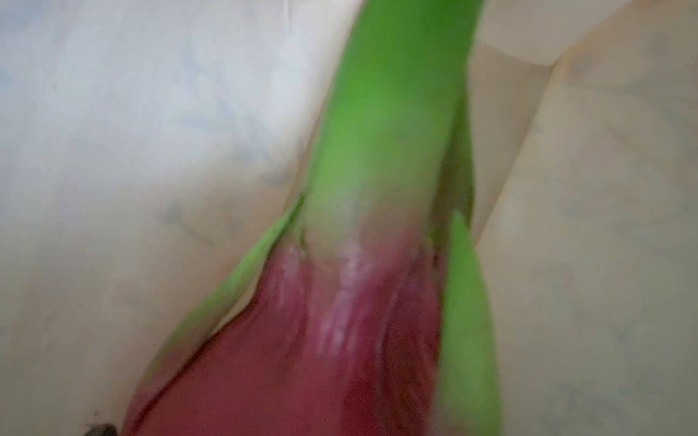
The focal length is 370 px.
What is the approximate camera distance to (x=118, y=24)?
0.074 m

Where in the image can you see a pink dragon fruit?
[272,416]

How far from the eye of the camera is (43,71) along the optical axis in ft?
0.228

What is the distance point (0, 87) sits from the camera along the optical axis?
0.066 metres

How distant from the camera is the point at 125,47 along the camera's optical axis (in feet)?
0.248

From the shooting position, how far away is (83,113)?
0.075 metres

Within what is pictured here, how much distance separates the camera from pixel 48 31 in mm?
68

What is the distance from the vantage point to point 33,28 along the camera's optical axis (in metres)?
0.066

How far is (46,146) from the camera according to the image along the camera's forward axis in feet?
0.240

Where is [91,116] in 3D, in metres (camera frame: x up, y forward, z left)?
(0.022, 0.076, 0.059)
